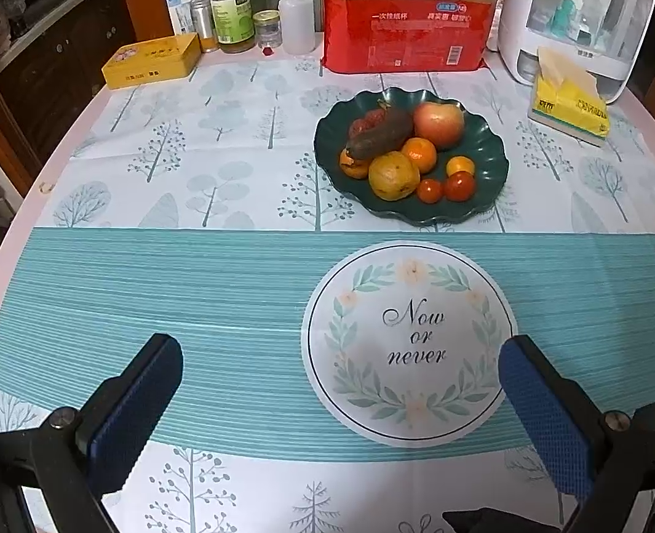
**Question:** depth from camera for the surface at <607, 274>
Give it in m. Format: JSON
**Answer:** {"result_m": 0.355}

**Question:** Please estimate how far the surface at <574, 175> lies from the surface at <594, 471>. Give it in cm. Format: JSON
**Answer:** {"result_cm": 50.6}

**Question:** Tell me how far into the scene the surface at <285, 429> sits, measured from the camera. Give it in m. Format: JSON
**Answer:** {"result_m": 0.294}

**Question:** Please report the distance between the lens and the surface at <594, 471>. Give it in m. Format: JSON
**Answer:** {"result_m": 0.058}

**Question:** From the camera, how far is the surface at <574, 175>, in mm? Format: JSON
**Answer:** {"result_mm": 438}

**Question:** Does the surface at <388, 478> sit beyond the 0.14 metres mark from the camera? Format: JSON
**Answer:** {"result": true}

